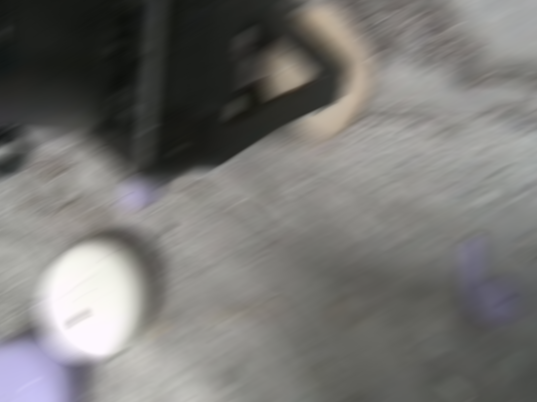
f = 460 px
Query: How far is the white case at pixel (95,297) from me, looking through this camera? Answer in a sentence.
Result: The estimated depth of the white case at pixel (95,297) from the camera is 19.8 cm.
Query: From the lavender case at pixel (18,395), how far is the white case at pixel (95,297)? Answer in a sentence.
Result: The estimated distance from the white case at pixel (95,297) to the lavender case at pixel (18,395) is 4.8 cm.
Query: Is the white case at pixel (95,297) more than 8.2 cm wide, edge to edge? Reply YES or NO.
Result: NO
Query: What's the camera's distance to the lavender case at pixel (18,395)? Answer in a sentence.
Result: Measured from the camera, the lavender case at pixel (18,395) is 19.1 cm away.
